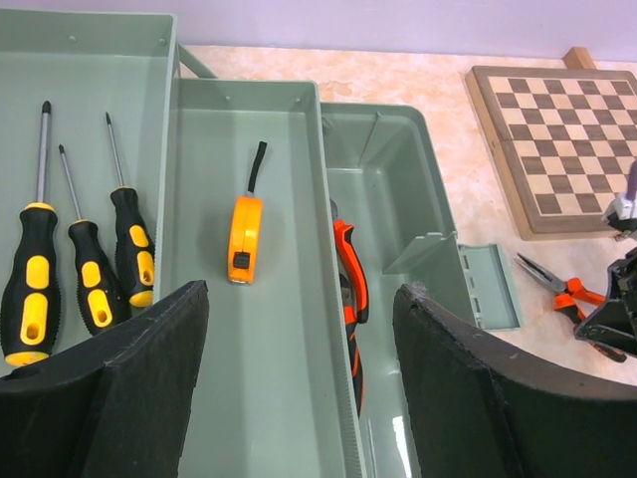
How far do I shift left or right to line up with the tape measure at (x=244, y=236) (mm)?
39 to the left
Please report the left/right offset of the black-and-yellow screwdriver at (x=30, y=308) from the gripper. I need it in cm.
14.8 to the left
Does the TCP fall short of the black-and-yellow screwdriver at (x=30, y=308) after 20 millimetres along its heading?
yep
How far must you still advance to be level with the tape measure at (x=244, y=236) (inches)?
4.9
